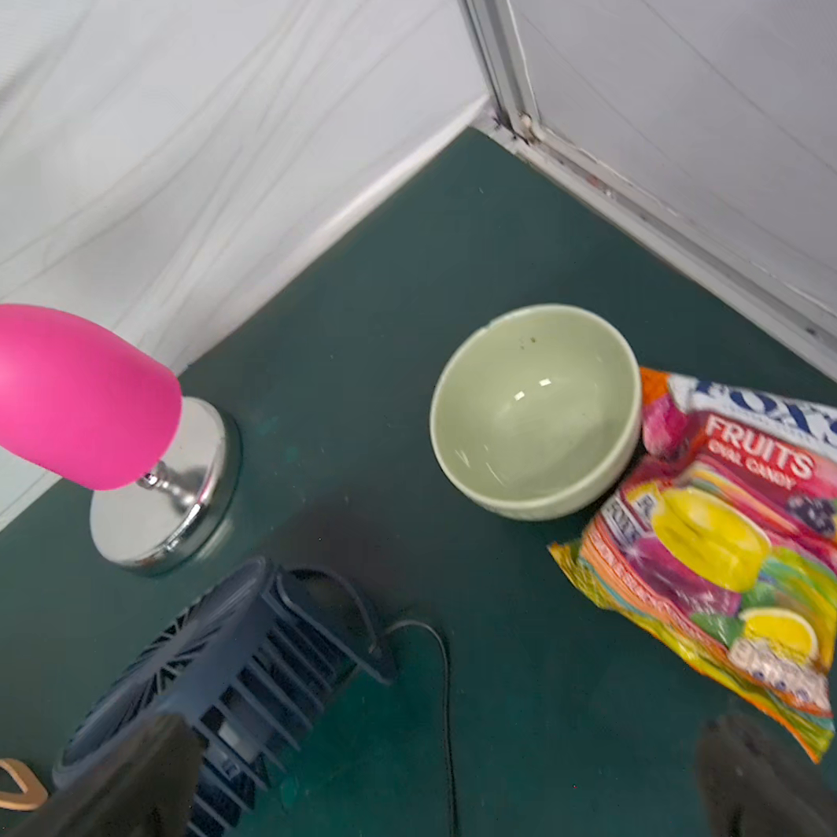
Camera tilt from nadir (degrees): 39°
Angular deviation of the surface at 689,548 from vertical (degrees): 72°
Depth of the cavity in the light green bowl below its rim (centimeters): 5 centimeters
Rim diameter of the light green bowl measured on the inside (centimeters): 11 centimeters
